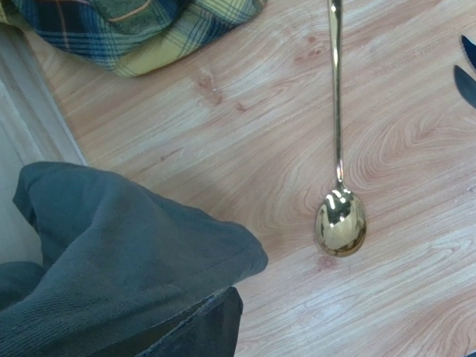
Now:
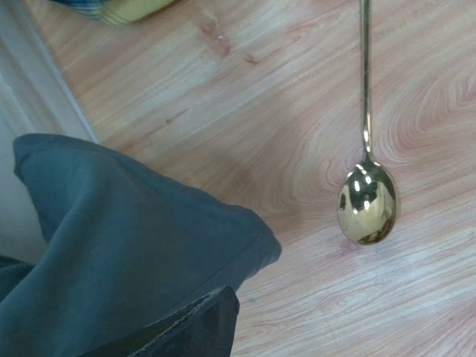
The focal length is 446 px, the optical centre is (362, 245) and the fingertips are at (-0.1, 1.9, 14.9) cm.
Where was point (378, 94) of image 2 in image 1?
[348, 134]
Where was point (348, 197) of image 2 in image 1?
[326, 213]
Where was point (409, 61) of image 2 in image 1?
[372, 109]
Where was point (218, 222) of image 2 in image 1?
[215, 231]
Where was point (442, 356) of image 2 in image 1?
out of view
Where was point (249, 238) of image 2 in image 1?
[242, 244]
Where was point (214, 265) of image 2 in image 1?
[213, 268]
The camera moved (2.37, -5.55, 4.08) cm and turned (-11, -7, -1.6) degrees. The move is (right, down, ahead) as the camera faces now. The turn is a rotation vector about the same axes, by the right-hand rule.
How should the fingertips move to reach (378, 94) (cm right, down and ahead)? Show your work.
In image 1: (348, 134)
Lens distortion: small
Corrected for the turn = (348, 134) rotated by (11, 7, 1.6) degrees = (408, 37)
Disparity in y = 37 - 94 = -57 px
Pixels from centre = 37 - 245 = -208 px
Depth = (focal length * move down - pixels from centre * move ahead) / disparity = (446 * (-5.55) - (-208) * 4.08) / (-57) = (-2475.3 - (-848.64)) / (-57) = -1626.66 / (-57) = 28.5 cm
Right of the camera = (x - centre x) * depth / focal length = (378 - 362) * 28.5 / 446 = 1.0 cm
Down from the camera = (y - centre y) * depth / focal length = (94 - 245) * 28.5 / 446 = -9.6 cm
Offset = (right, down, depth) - fingertips = (1.0, -9.6, 28.5) - (-0.1, 1.9, 14.9) = (1.1, -11.5, 13.6) cm
Between the fingers? no
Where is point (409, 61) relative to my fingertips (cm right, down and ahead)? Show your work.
In image 1: (372, 109)
Lens distortion: small
Corrected for the turn = (372, 109) rotated by (11, 7, 1.6) degrees = (436, 7)
Disparity in y = 7 - 61 = -54 px
Pixels from centre = 7 - 245 = -238 px
Depth = (focal length * move down - pixels from centre * move ahead) / disparity = (446 * (-5.55) - (-238) * 4.08) / (-54) = (-2475.3 - (-971.04)) / (-54) = -1504.26 / (-54) = 27.9 cm
Right of the camera = (x - centre x) * depth / focal length = (409 - 362) * 27.9 / 446 = 2.9 cm
Down from the camera = (y - centre y) * depth / focal length = (61 - 245) * 27.9 / 446 = -11.5 cm
Offset = (right, down, depth) - fingertips = (2.9, -11.5, 27.9) - (-0.1, 1.9, 14.9) = (3.0, -13.4, 13.0) cm
Between the fingers? no
